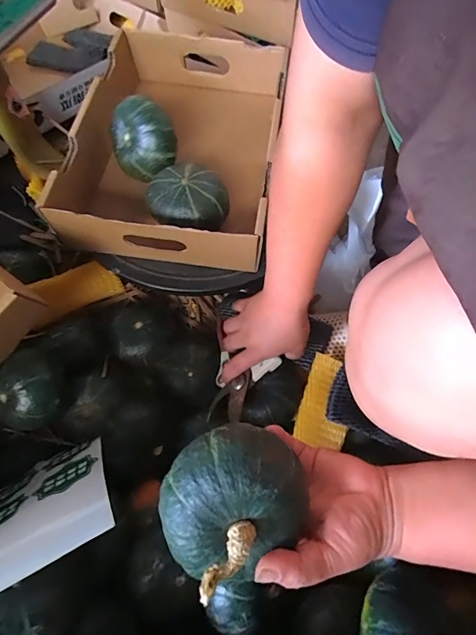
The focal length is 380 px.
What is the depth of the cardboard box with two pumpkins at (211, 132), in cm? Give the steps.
Edges: (176, 33), (144, 259)
True size ≈ 32.1 cm
Size in the image = √((176 - 144)² + (259 - 33)²) = 228 px
Depth = focal length · true size / size in the image = 380 · 32.1 / 228 = 53.5 cm
